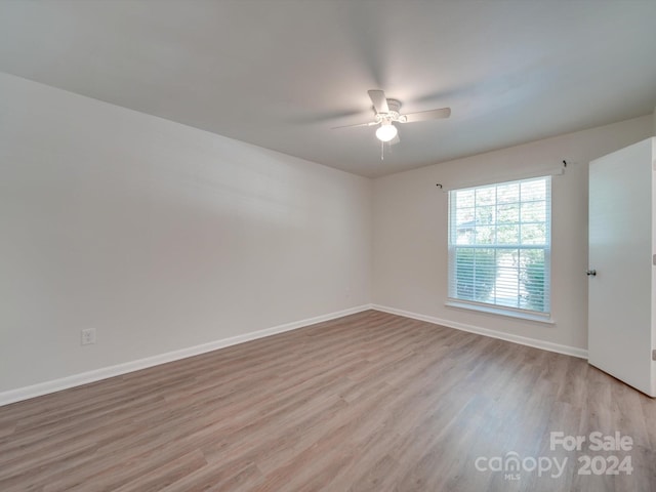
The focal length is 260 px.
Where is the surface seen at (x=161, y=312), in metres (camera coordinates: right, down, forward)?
(-1.75, 0.69, 2.78)

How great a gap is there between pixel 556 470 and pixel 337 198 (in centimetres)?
394

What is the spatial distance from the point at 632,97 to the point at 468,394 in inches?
116

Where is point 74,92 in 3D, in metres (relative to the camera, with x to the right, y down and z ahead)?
(-2.22, -1.34, 2.31)

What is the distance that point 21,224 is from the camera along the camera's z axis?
212 cm

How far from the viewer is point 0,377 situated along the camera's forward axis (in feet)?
6.70

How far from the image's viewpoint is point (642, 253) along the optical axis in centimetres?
228

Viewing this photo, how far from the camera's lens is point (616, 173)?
2.51 m

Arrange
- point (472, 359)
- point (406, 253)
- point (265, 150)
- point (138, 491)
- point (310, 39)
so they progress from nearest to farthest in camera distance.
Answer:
point (138, 491), point (310, 39), point (472, 359), point (265, 150), point (406, 253)

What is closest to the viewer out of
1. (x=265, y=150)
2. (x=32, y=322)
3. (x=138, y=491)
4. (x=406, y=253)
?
(x=138, y=491)

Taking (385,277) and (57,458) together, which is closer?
(57,458)

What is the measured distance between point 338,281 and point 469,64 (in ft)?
11.4

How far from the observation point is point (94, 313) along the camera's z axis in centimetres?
242

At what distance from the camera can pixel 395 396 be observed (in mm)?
2205

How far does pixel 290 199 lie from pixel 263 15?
253 cm

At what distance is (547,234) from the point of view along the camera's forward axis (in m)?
3.22

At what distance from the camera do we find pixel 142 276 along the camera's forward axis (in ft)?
8.76

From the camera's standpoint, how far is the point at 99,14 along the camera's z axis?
151 cm

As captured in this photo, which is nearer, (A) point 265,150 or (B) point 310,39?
(B) point 310,39

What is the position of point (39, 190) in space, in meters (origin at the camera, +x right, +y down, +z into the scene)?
(-2.39, -0.46, 2.19)

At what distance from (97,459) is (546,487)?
2490 millimetres

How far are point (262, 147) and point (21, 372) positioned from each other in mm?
3182
